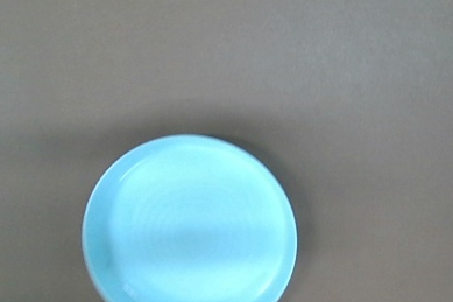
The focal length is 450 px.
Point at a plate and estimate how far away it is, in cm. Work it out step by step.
Position in the image: (189, 229)
Edges: (82, 239), (296, 239)
Apparent size = 296 - 82 = 214 px
True size: about 18.6 cm
Depth = focal length * true size / apparent size = 450 * 18.6 / 214 = 39.1 cm
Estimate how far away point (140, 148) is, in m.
0.379
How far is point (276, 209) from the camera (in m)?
0.394
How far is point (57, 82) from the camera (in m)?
0.376
